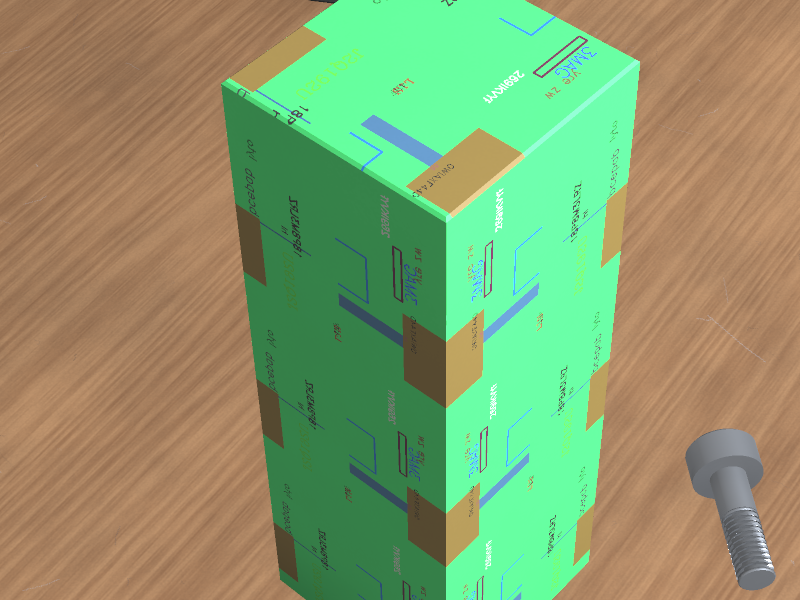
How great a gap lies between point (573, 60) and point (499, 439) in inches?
4.08

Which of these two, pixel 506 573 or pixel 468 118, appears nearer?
pixel 468 118

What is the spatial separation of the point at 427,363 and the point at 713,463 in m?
0.18

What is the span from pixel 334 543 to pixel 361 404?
76 millimetres

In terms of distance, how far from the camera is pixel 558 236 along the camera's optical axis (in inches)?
17.22

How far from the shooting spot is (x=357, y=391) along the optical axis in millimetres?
464

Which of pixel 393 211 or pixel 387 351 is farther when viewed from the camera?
pixel 387 351

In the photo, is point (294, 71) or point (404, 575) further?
point (404, 575)

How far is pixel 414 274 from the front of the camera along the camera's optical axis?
1.351ft

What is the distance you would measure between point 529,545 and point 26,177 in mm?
271

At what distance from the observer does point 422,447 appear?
457 millimetres

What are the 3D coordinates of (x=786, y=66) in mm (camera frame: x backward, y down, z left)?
(-730, -92, -153)

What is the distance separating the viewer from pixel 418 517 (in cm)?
48.1

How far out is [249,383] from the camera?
2.057 feet

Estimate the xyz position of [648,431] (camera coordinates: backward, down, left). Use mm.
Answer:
(-610, 43, -82)

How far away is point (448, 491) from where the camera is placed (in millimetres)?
463

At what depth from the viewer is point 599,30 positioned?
0.75 m
